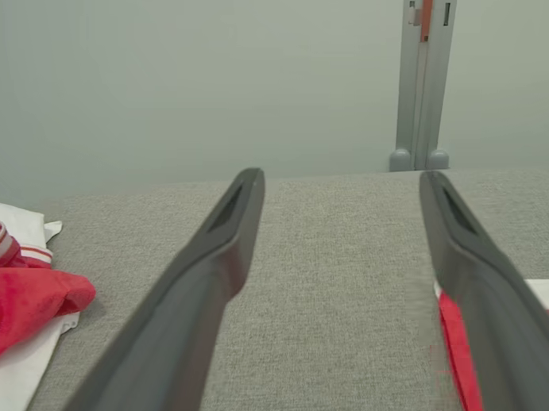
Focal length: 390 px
farther from camera (the spot at (71,250) vs the grey post located at (438,63)) ... grey post located at (438,63)
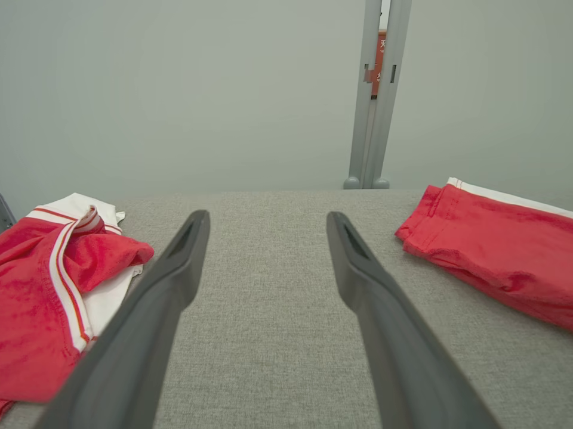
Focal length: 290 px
farther from camera (the red sign located at (378,66) vs the spot at (370,280)) ... red sign located at (378,66)
